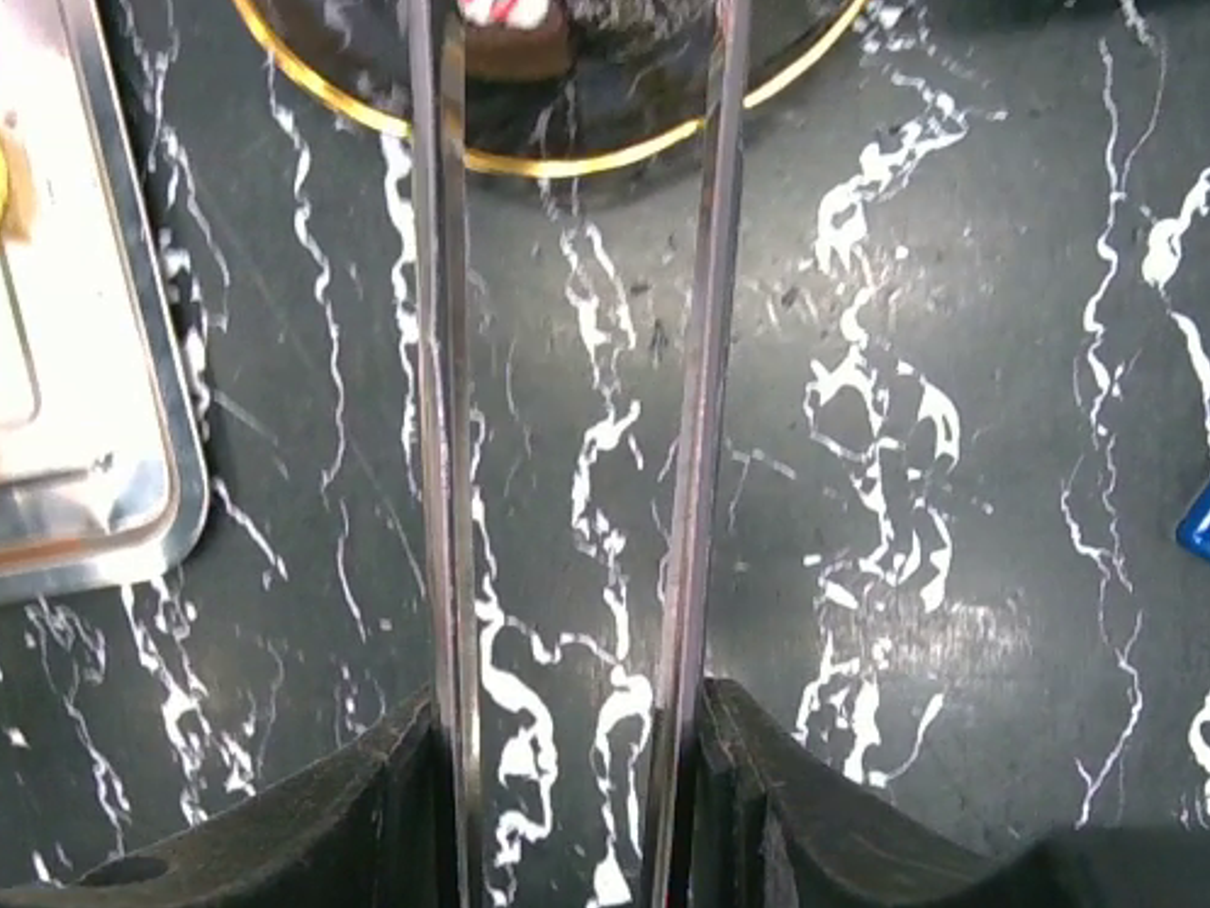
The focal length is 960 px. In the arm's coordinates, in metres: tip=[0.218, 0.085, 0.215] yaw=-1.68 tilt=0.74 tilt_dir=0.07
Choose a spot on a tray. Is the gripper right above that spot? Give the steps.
Tray: pixel (45, 356)
Where the gripper would land: (681, 544)
Gap right in the picture ≈ -0.244 m
Gap up in the picture ≈ 0.068 m
Picture right, in the arm's axes = (cos(yaw), sin(yaw)) = (cos(-1.68), sin(-1.68)) = (-0.109, -0.994)
Picture up, in the arm's axes = (-sin(yaw), cos(yaw)) = (0.994, -0.109)
Move = gap right × picture right + gap up × picture up = -0.244 × (-0.109, -0.994) + 0.068 × (0.994, -0.109) = (0.094, 0.235) m
New position = tip + move = (0.218, 0.085) + (0.094, 0.235) = (0.312, 0.320) m
Distance to move = √(0.094² + 0.235²) = 0.253 m
Lined up (within 0.02 m)? 0.253 ≥ 0.02, so no
